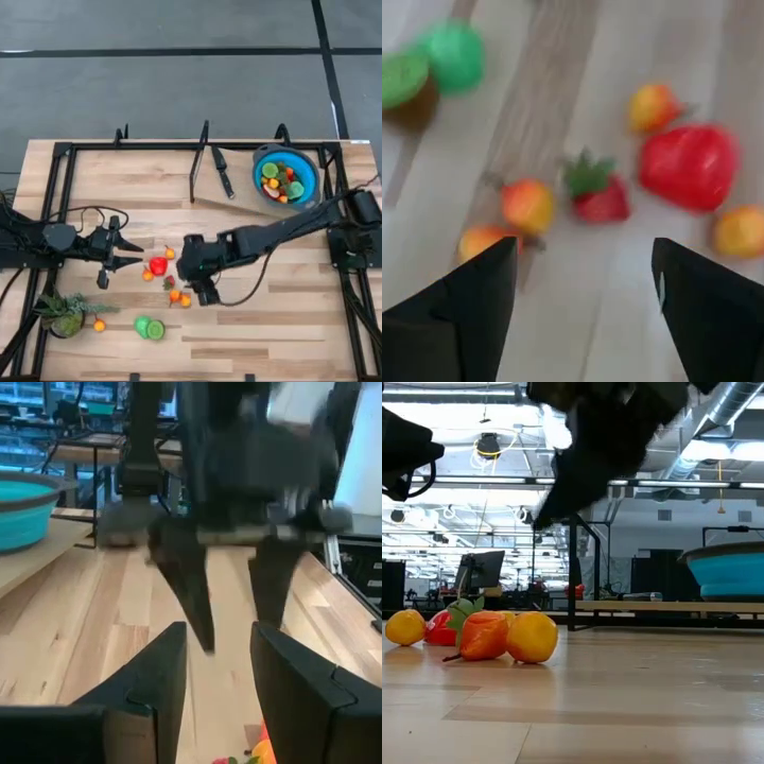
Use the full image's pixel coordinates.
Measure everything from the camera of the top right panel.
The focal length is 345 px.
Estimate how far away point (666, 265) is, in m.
0.09
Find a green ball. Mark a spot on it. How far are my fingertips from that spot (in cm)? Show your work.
Where the fingertips would meet: at (586, 250), depth ≈ 10.9 cm
Green ball: at (452, 53), depth ≈ 21.7 cm
Forward = object depth − fingertip depth = 21.7 − 10.9 = 10.8 cm
Right of the fingertips ≈ -7.4 cm
Down from the fingertips ≈ -10.6 cm
Straight-line distance = √(forward² + right² + down²) = √(10.8² + (-7.4)² + (-10.6)²) = 16.8 cm
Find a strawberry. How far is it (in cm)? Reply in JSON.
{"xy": [596, 193], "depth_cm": 18.6}
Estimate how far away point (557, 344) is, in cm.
19.2
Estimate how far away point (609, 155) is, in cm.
22.2
